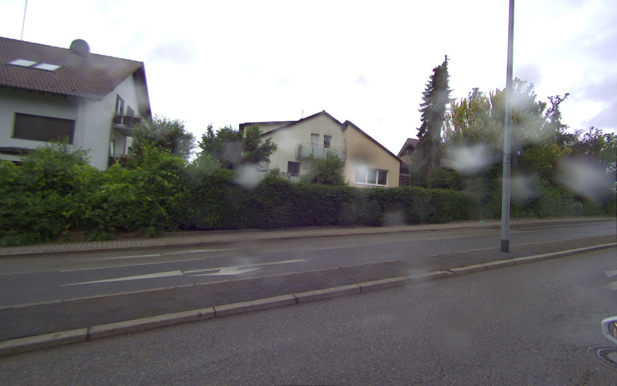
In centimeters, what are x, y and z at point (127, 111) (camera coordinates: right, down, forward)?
(-1499, -661, 2589)

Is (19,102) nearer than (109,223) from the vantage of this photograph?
No

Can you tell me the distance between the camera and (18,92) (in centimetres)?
1766

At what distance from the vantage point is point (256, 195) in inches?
577

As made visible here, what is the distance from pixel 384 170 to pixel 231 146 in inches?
556

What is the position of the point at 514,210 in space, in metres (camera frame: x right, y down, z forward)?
(17.43, 1.25, 27.06)

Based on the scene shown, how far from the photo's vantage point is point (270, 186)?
49.4 feet

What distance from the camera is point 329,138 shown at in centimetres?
3009

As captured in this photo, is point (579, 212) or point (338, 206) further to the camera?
point (579, 212)

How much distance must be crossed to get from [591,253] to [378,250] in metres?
6.01

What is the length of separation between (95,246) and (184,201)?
3.64 metres

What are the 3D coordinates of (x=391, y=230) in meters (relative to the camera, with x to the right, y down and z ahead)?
(4.11, 1.70, 16.02)

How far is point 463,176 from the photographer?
2487cm

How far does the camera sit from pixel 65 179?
11452 millimetres

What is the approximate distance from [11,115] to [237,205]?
47.6ft

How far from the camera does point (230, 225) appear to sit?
1413 cm

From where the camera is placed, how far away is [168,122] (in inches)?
632

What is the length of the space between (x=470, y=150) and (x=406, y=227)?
15.9m

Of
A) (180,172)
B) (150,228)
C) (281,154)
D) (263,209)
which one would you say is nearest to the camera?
(150,228)

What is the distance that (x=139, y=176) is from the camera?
40.9 ft

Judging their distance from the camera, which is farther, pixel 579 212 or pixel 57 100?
pixel 579 212

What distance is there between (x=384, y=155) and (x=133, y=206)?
2261 centimetres

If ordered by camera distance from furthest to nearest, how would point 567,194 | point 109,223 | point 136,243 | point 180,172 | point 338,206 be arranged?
point 567,194 > point 338,206 > point 180,172 > point 109,223 > point 136,243
